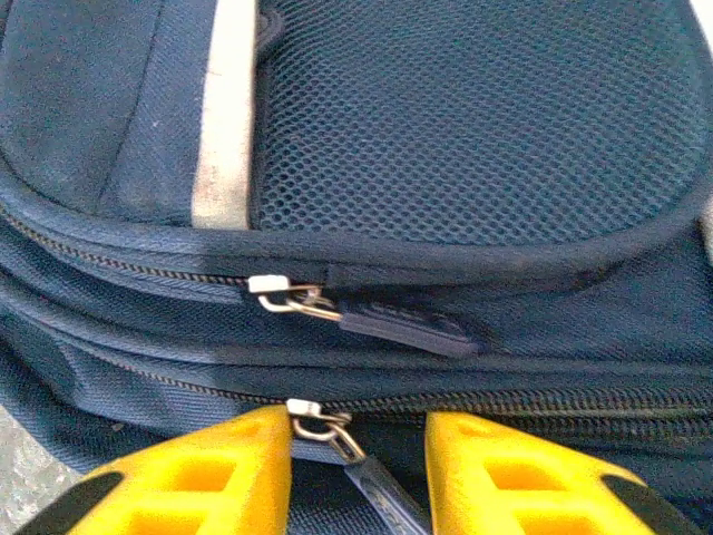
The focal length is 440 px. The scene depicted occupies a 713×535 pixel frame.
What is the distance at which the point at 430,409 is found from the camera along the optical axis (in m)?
0.091

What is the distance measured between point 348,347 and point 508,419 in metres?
0.036

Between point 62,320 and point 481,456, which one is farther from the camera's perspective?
point 62,320

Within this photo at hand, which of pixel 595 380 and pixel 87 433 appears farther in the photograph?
pixel 87 433

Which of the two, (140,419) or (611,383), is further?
(140,419)

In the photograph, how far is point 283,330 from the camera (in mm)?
96

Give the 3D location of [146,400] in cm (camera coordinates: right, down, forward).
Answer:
(-5.3, 3.4, 10.6)

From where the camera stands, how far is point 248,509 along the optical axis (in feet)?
0.205

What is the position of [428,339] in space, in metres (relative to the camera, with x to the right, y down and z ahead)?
(0.014, 0.015, 0.088)

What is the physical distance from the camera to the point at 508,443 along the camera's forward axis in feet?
0.239

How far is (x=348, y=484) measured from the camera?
0.098m

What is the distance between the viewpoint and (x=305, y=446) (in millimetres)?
95

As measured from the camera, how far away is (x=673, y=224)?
8.3cm

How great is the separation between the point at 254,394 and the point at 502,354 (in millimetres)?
55

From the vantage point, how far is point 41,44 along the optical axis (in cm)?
10.4

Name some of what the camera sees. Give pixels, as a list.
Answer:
- bag (468, 134)

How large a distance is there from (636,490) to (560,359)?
1.14 inches
